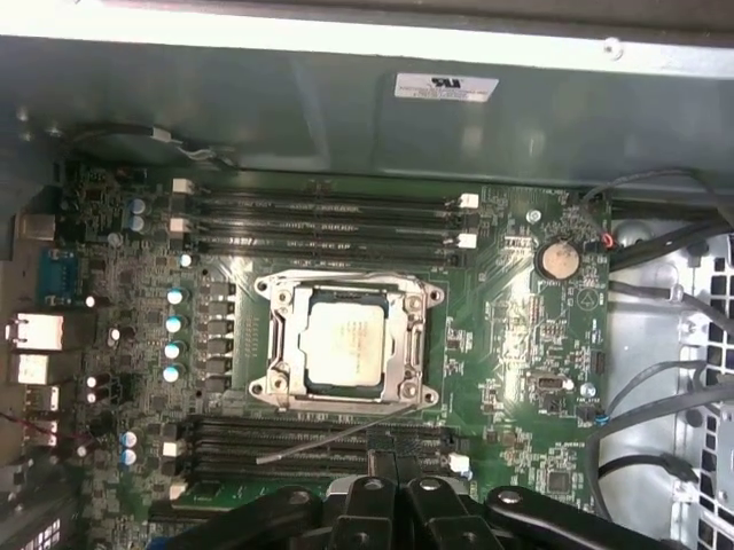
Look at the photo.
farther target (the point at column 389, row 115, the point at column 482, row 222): The point at column 482, row 222
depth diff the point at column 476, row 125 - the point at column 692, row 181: -5.8 centimetres
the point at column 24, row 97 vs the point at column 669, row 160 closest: The point at column 24, row 97
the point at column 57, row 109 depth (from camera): 17.6 centimetres
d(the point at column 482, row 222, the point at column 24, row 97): 21.3 centimetres
